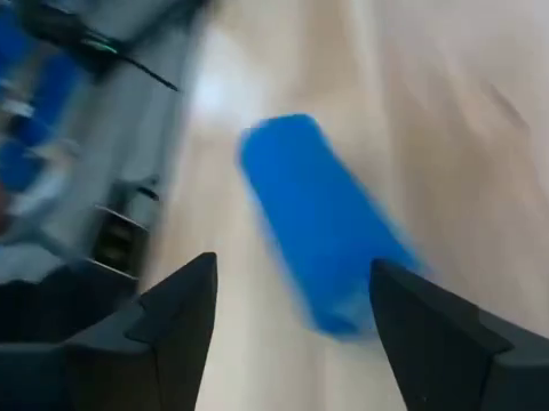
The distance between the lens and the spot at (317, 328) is 14cm.
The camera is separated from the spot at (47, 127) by 304cm.
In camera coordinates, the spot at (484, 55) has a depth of 20cm.
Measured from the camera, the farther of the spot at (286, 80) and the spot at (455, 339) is the spot at (286, 80).
